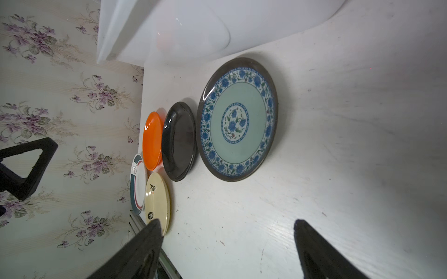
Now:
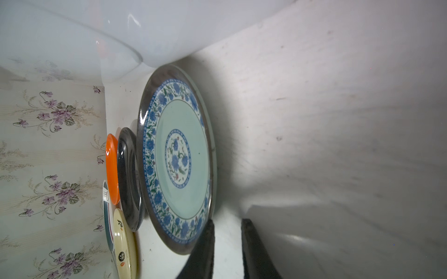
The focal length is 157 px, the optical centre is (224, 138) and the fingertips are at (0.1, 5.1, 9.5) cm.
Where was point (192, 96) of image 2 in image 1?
[257, 77]
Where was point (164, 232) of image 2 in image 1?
[220, 174]
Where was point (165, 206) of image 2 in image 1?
[218, 159]
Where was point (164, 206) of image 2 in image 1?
[217, 159]
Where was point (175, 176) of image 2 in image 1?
[231, 136]
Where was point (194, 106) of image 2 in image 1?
[257, 84]
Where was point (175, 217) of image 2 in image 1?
[229, 165]
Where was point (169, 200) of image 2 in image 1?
[223, 154]
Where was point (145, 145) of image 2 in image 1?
[202, 117]
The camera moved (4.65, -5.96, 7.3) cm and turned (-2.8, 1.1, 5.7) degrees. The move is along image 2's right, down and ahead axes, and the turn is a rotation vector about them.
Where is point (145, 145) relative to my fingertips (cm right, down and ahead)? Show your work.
Same point in image 1: (202, 117)
Lens distortion: small
Without the rotation = (202, 117) rotated by (2.8, -1.1, -5.7) degrees = (196, 112)
Shift in x = 196 - 145 = 51 px
Pixels from centre = 196 - 224 = -28 px
Depth = (focal length * move right - pixels from centre * move ahead) / shift = (157 * 4.65 - (-28) * 7.3) / 51 = (730.05 - (-204.4)) / 51 = 934.45 / 51 = 18.3 cm
Right of the camera = (x - centre x) * depth / focal length = (145 - 224) * 18.3 / 157 = -9.2 cm
Down from the camera = (y - centre y) * depth / focal length = (145 - 138) * 18.3 / 157 = 0.8 cm
From the fingertips = (right, down, depth) - fingertips = (-9.2, 0.8, 18.3) - (0.1, 5.1, 9.5) = (-9.3, -4.3, 8.8) cm
Would the fingertips close on that exact spot? no
